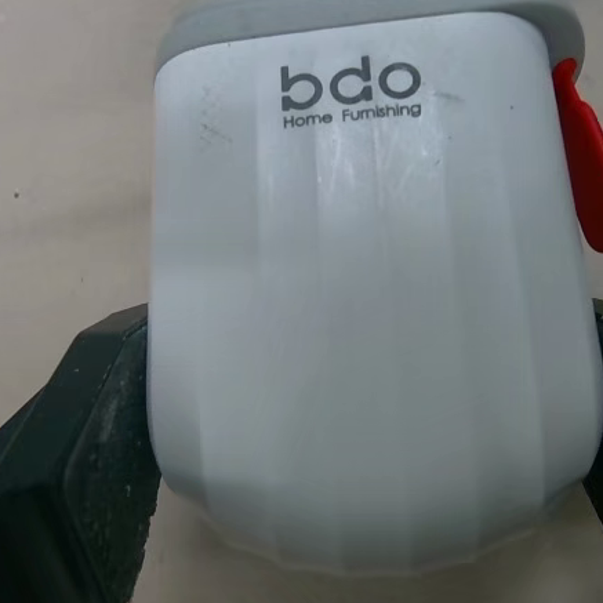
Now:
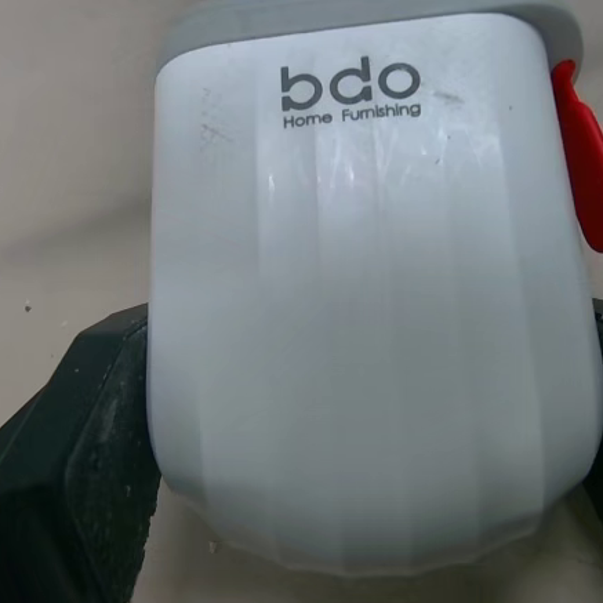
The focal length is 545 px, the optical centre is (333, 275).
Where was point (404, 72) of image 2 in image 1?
moved
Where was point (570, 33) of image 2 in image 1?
on the gripper
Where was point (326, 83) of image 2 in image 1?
moved
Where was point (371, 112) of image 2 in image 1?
moved
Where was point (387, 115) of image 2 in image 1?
moved
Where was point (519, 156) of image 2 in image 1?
moved
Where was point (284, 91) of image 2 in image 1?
moved
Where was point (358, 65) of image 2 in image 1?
moved
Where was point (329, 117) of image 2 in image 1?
moved
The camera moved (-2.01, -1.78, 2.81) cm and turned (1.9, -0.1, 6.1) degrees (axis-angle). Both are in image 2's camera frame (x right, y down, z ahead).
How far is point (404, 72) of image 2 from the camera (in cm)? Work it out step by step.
Match in image 1: it moved, so can't triangulate
Estimated depth ~ 7.5 cm
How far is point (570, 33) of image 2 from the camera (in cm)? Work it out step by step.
Match in image 1: it moves with the camera, so can't triangulate
Estimated depth ~ 8.1 cm
